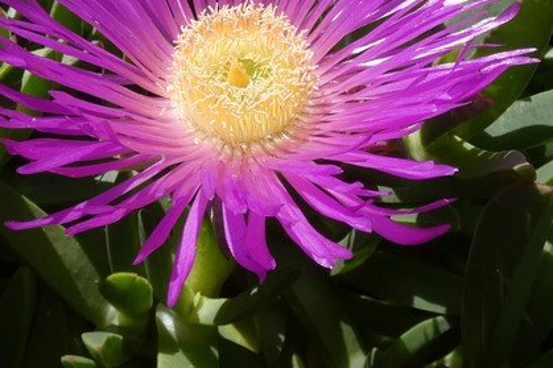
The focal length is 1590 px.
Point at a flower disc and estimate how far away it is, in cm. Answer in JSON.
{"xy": [242, 77], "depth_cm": 24.2}
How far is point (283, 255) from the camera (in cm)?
21.1
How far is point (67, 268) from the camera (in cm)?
20.7
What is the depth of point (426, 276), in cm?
21.1
